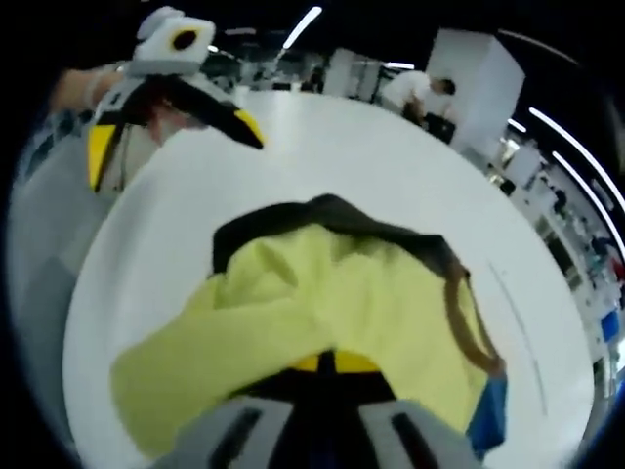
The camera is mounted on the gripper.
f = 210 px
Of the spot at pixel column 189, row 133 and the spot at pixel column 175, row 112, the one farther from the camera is the spot at pixel column 189, row 133.
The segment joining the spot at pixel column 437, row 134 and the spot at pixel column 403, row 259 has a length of 2.539m.
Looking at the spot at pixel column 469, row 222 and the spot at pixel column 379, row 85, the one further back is the spot at pixel column 379, row 85.
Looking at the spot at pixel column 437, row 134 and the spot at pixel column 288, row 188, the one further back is the spot at pixel column 437, row 134.
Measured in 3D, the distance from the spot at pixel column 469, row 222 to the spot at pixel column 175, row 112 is 0.492m.
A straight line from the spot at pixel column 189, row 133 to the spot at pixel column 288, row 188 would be 0.387m long.
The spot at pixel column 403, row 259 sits 0.207m from the camera.
